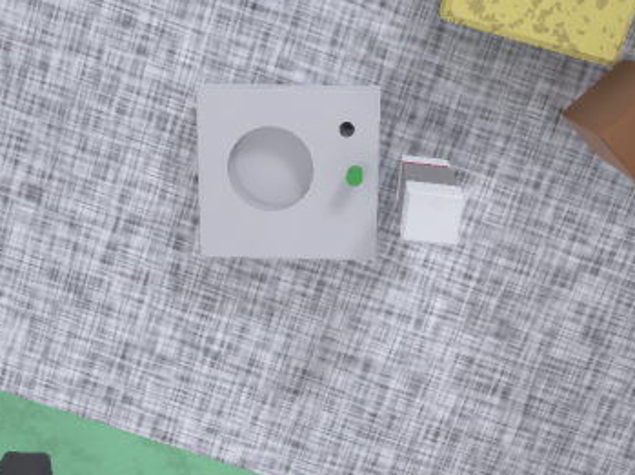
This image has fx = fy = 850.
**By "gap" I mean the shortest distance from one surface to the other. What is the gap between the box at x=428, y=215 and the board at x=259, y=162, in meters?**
0.007

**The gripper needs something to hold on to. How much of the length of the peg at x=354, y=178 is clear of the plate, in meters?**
0.008

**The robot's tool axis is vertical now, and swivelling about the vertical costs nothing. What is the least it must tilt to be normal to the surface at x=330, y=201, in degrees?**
0

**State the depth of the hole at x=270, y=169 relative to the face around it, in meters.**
0.007

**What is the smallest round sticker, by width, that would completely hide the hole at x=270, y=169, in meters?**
0.030

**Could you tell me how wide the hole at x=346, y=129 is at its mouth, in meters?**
0.005

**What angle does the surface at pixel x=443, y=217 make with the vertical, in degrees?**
90

